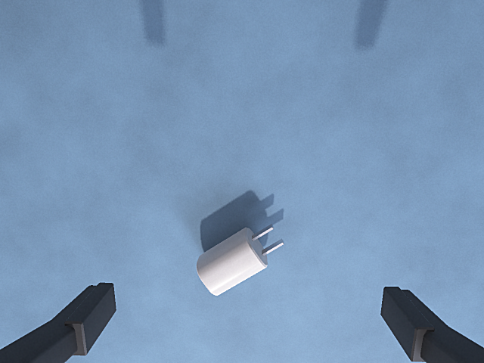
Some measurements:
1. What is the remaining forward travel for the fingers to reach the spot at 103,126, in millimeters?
approx. 100 millimeters
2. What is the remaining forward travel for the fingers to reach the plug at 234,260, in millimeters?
approx. 70 millimeters
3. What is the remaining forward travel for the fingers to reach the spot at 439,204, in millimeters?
approx. 95 millimeters
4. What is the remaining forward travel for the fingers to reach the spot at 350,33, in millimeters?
approx. 97 millimeters
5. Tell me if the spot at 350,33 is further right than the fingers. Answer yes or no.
yes
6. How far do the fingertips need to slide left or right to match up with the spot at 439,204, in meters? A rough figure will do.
right 0.13 meters
